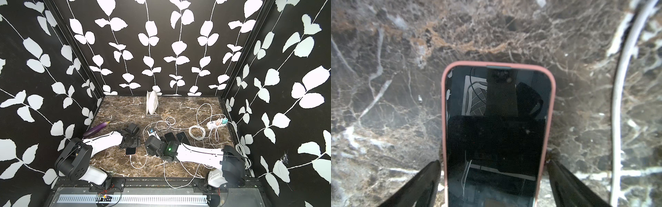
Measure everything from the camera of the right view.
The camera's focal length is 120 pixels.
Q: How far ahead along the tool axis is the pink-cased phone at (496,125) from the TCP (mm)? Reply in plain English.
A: In the gripper's forward direction, the gap from the tips to the pink-cased phone at (496,125) measures 10 millimeters.
